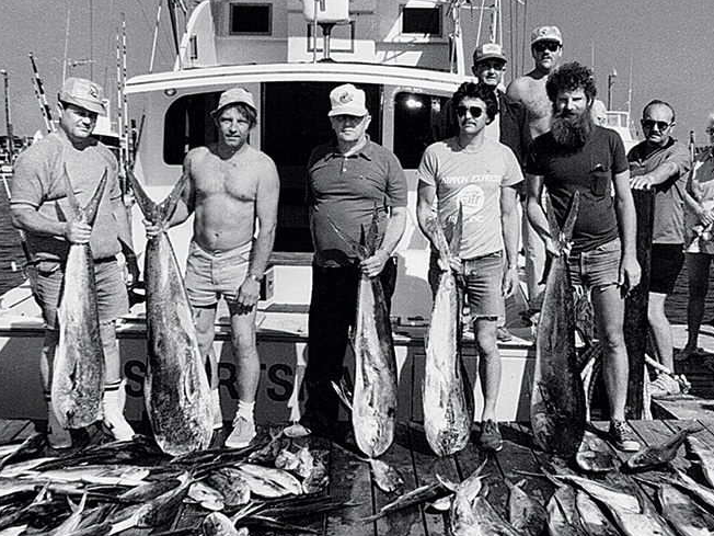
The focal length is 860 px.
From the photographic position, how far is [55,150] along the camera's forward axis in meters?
4.11

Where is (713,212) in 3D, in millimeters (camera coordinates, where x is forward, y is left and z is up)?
(6478, -2664, 418)

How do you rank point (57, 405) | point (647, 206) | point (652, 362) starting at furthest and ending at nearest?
point (652, 362) → point (647, 206) → point (57, 405)

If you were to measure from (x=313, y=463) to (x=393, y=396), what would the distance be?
517mm

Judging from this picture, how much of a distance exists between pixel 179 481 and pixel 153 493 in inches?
4.5

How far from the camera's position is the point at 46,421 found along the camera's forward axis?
4.83m

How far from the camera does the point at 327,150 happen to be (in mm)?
4380

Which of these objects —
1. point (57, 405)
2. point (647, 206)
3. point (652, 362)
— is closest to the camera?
point (57, 405)

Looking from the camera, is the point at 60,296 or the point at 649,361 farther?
the point at 649,361

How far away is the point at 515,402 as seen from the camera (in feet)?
16.9

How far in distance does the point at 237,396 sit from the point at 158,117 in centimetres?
242

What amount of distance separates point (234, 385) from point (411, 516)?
5.98 ft

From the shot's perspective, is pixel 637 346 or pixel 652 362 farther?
pixel 652 362

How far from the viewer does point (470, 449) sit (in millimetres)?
4330

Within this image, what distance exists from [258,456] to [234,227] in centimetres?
112

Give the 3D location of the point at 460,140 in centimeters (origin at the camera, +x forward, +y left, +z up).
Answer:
(430, -52, 64)

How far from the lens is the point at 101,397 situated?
4.01m

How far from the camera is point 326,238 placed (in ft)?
14.0

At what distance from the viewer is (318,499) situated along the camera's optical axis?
3662 mm

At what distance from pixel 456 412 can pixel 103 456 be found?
1674 millimetres

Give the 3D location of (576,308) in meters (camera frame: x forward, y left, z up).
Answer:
(4.81, -1.22, -0.23)

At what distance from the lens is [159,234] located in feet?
13.1

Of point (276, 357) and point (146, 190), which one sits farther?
point (146, 190)
